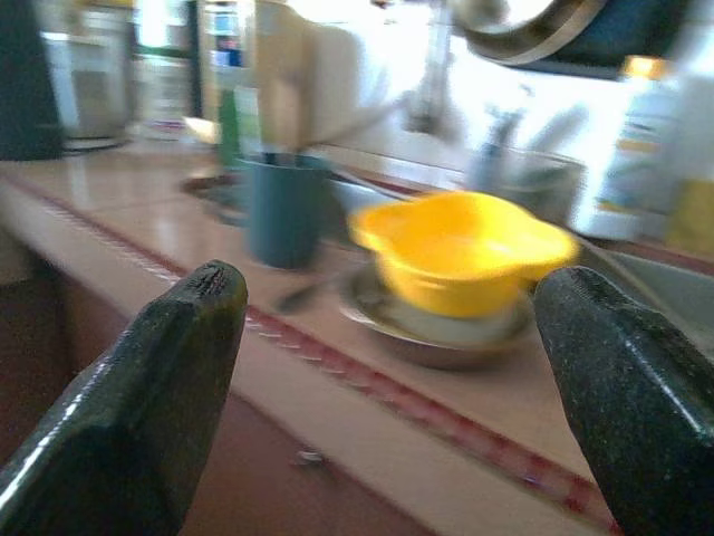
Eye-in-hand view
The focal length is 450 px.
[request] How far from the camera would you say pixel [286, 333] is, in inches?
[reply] Somewhere near 13 in.
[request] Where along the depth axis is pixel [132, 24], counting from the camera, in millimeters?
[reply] About 1028 mm.
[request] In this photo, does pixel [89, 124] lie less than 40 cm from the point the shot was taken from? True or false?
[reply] false
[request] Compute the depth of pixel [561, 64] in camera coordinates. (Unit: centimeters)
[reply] Roughly 65 cm.
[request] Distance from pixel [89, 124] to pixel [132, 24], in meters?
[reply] My estimate is 0.26 m.
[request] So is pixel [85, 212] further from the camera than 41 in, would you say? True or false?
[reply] false
